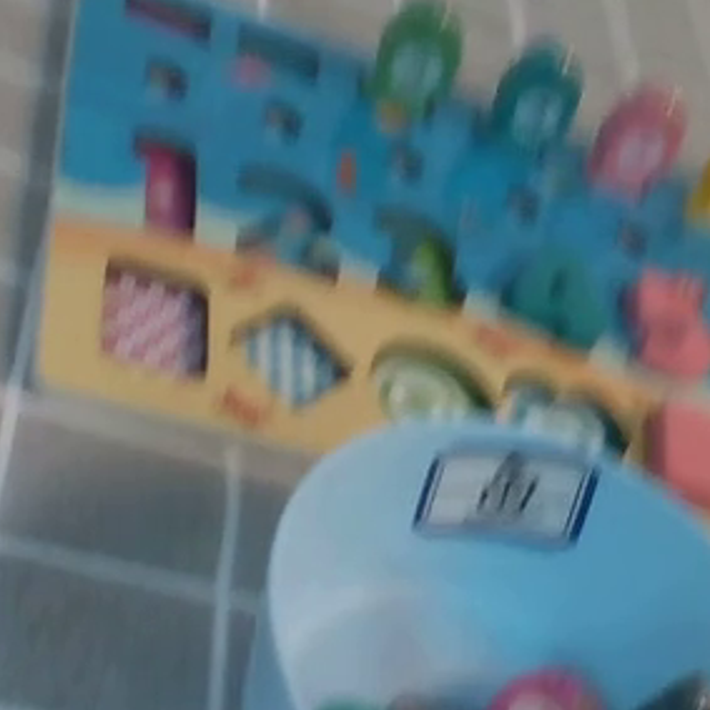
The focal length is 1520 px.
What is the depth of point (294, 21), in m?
0.469
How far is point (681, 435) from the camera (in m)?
0.398
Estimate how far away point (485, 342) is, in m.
0.396
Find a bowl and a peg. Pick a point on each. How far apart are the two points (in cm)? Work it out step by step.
Bowl: at (415, 590), depth: about 32.6 cm
Peg: at (638, 139), depth: about 47.4 cm
Difference in the image plane: about 14.3 cm
Depth difference = 47.4 - 32.6 = 14.8 cm
Distance = sqrt(difference in the image plane^2 + depth difference^2) = sqrt(14.3^2 + 14.8^2) = 20.6 cm
